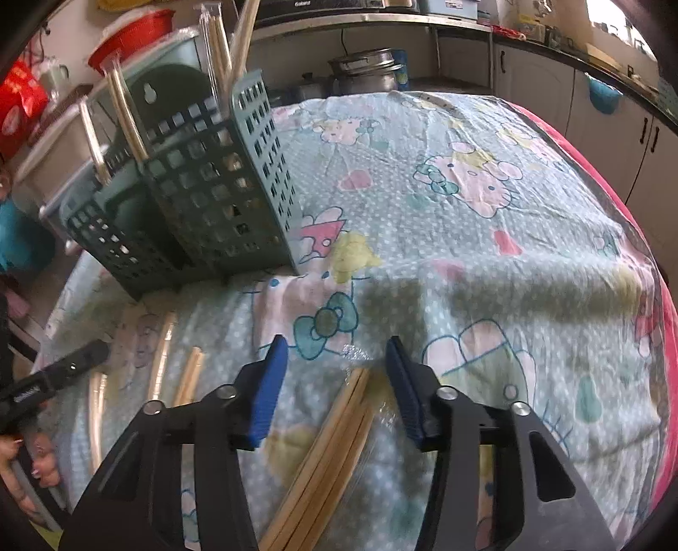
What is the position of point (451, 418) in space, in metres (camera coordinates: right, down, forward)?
(0.033, 0.040, 0.061)

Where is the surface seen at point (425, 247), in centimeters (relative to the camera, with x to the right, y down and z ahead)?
(5.8, -2.0, 16.1)

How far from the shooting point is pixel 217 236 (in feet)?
0.49

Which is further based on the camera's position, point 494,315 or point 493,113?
point 493,113

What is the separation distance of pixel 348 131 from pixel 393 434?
1.077ft

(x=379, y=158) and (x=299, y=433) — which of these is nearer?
(x=299, y=433)

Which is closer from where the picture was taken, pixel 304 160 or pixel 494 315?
pixel 494 315

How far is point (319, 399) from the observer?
0.12 meters

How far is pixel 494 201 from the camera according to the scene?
17.6cm

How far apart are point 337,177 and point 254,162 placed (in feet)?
0.43

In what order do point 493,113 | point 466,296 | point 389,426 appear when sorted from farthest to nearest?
1. point 493,113
2. point 466,296
3. point 389,426

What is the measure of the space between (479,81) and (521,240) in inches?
54.51

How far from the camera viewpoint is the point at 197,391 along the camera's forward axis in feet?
0.43

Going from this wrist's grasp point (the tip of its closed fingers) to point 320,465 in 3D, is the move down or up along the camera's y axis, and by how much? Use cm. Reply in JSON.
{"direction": "down", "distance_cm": 4.9}

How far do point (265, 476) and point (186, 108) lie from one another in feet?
0.77

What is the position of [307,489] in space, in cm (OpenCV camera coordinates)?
(-1.3, 9.6, 9.0)

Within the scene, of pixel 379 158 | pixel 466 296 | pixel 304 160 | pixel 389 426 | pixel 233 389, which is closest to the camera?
pixel 233 389

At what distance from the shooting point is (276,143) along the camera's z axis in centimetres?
15.7

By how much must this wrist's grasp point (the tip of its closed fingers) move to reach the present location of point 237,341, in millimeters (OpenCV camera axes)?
(-61, 2, 17)

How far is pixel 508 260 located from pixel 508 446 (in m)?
0.12

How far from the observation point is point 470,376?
110 millimetres

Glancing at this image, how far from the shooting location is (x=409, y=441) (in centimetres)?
9.7

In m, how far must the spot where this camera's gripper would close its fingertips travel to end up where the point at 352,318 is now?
0.02

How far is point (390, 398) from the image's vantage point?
0.11 meters

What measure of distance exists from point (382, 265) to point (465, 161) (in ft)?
0.53

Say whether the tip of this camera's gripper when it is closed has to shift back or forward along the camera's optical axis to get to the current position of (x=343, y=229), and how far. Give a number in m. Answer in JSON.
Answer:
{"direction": "forward", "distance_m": 0.056}

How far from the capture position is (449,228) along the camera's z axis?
0.550 feet
